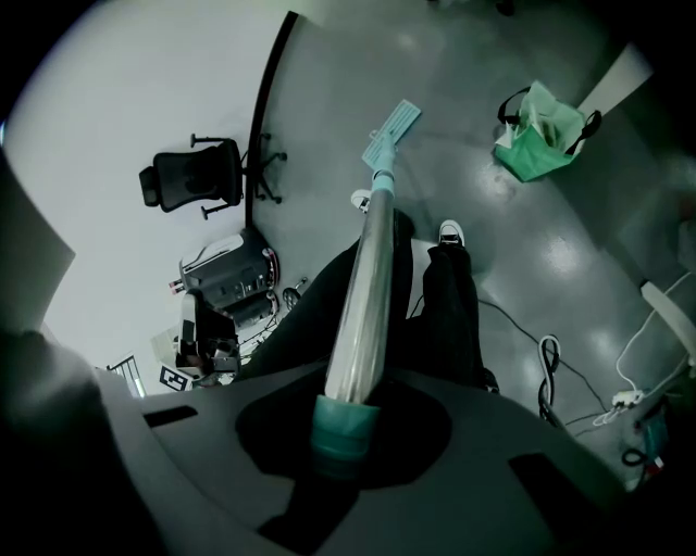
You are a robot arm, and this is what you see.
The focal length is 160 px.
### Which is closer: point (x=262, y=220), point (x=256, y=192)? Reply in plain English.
The closer one is point (x=256, y=192).

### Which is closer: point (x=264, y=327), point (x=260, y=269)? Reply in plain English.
The closer one is point (x=260, y=269).

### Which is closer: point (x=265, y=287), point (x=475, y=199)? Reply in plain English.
The closer one is point (x=475, y=199).

